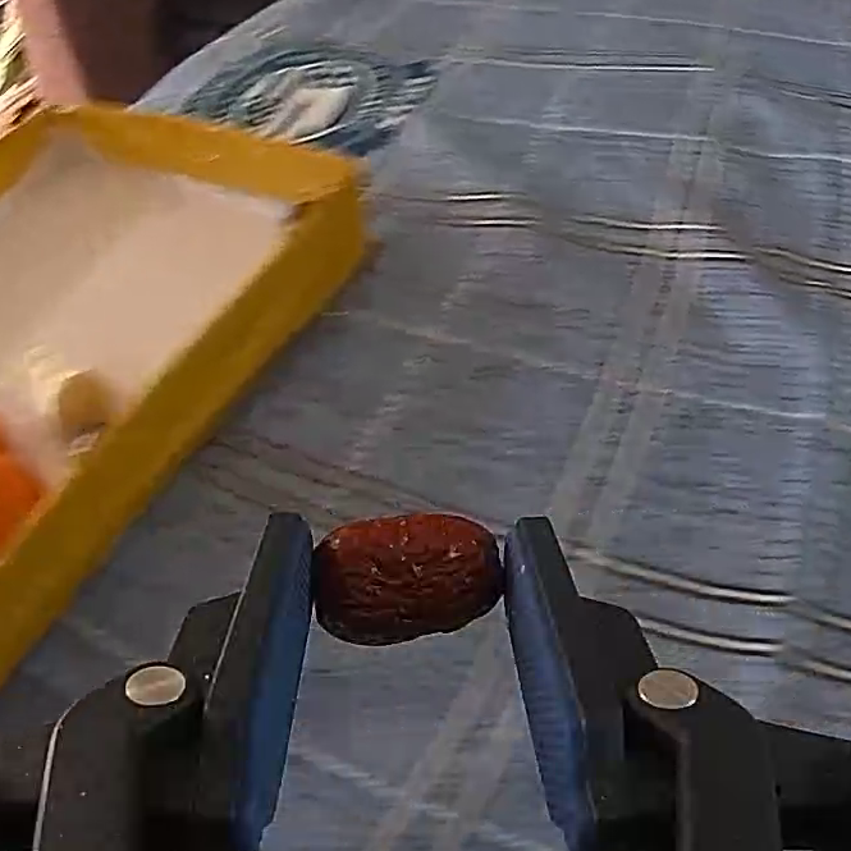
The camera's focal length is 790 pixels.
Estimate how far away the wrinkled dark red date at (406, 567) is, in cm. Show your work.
Real span ≈ 2.0 cm
Edge pixels: (401, 514), (414, 639)
Apparent span = √((414 − 401)² + (639 − 514)²) = 126 px
Distance = focal length × real span ÷ apparent span = 790 × 2.0 ÷ 126 = 12.5 cm
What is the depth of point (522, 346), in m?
0.29
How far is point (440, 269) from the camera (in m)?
0.33
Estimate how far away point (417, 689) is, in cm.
20.5
